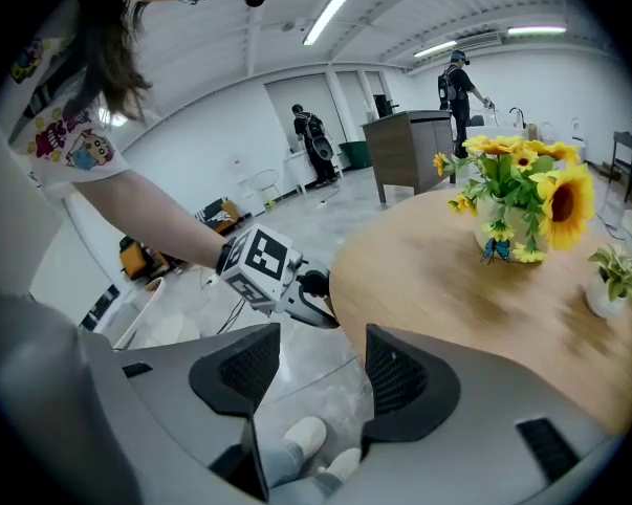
- the point at (331, 345) range from camera: 0.60 metres.
- farther from viewpoint the point at (375, 213) vs the point at (331, 133): The point at (331, 133).
- the point at (309, 107) distance to camera: 2.86 metres.
